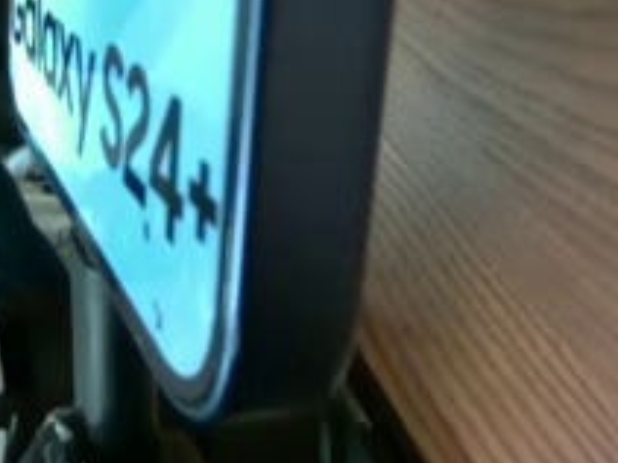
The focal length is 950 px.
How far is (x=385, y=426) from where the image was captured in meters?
0.428

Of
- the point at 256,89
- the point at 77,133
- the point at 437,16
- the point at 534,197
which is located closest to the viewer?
the point at 256,89

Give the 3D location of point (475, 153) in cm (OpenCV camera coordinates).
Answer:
(6.3, -3.1, 38.5)

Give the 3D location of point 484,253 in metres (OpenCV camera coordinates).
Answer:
(0.064, 0.007, 0.377)

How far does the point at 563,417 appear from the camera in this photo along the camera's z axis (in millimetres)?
342

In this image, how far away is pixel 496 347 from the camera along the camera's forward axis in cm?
37.1

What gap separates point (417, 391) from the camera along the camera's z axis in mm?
408

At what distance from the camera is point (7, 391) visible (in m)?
0.321

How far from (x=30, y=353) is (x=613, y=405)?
0.192m

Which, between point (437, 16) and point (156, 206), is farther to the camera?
point (437, 16)

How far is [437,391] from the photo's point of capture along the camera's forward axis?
1.303 feet

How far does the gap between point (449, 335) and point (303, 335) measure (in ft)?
1.144

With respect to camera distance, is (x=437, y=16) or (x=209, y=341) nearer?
(x=209, y=341)

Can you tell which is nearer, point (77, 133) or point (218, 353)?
point (218, 353)

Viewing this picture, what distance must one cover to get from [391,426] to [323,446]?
3.5 centimetres

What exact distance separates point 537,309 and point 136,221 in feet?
1.006

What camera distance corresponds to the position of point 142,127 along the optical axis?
6.0cm

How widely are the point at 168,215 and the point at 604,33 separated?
304mm

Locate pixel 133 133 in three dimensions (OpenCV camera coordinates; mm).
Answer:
(-12, -6, 62)

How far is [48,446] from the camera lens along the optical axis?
85 millimetres

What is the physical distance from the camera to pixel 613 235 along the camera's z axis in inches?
12.86

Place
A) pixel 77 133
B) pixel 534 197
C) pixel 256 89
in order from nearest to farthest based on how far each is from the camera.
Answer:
pixel 256 89, pixel 77 133, pixel 534 197

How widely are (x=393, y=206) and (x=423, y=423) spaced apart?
9.1 centimetres
